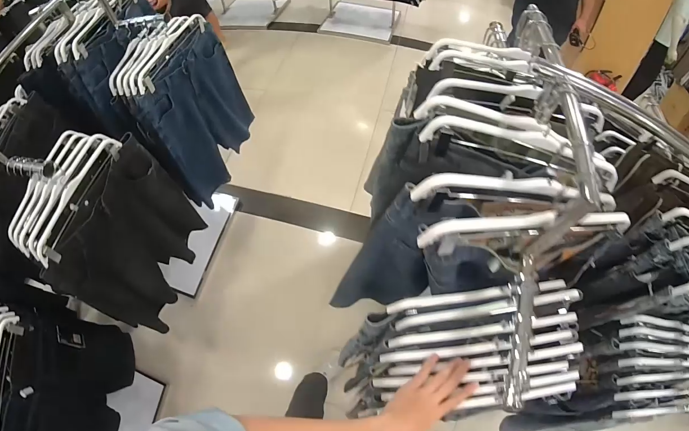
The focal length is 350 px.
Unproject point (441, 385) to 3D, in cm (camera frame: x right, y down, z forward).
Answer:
(14.6, 23.7, 44.5)

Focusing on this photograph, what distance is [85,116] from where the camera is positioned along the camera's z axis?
841mm

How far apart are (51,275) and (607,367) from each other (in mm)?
1295

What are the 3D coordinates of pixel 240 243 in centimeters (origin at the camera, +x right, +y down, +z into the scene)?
(-56.4, 14.6, 183.7)

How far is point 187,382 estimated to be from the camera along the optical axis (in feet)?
4.874

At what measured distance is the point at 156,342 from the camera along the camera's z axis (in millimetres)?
1443

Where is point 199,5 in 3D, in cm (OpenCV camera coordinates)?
(-96.1, -155.4, 201.2)

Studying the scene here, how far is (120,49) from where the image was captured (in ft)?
2.758

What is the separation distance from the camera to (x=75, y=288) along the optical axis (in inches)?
26.65

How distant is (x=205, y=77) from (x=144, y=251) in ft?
2.042

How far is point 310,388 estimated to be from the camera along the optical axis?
1218 millimetres

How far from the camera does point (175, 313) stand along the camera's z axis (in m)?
1.551

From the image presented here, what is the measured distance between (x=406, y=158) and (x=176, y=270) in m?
1.392

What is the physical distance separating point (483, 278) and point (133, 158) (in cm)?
88.7

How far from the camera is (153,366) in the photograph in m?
1.402

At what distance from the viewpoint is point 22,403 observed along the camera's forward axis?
47.4cm
